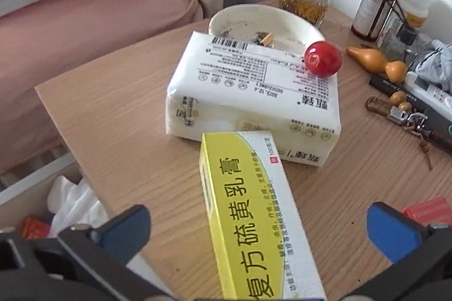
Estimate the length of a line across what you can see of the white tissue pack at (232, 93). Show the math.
True span: about 13.2 cm
Edge pixels: (171, 80), (339, 116)
Apparent span = sqrt((339 - 171)^2 + (116 - 80)^2) = 172 px
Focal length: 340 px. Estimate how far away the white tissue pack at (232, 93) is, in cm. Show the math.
Distance from the camera = focal length * true span / apparent span = 340 * 13.2 / 172 = 26.1 cm
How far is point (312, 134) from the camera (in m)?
0.257
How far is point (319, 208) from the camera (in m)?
0.265
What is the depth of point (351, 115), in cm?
35.3
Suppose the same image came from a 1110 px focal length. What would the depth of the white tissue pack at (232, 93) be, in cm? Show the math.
Distance from the camera = focal length * true span / apparent span = 1110 * 13.2 / 172 = 85.2 cm
